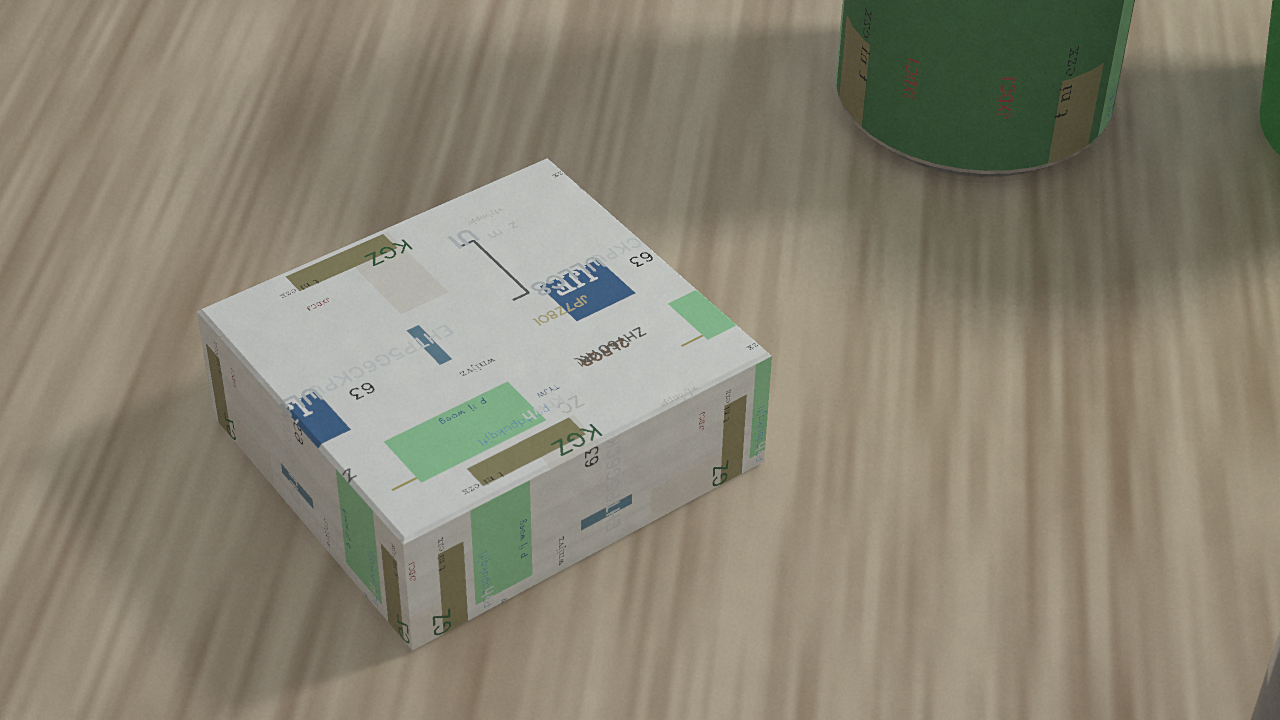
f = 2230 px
- camera-to-spot at (484, 130) distance: 52.4 cm
- camera-to-box at (484, 395) distance: 41.5 cm
- camera-to-spot at (1032, 413) distance: 45.7 cm
- camera-to-spot at (270, 358) distance: 42.1 cm
- camera-to-spot at (1146, 10) distance: 56.4 cm
- camera-to-spot at (1003, 163) distance: 50.6 cm
- the spot at (170, 338) camera distance: 47.0 cm
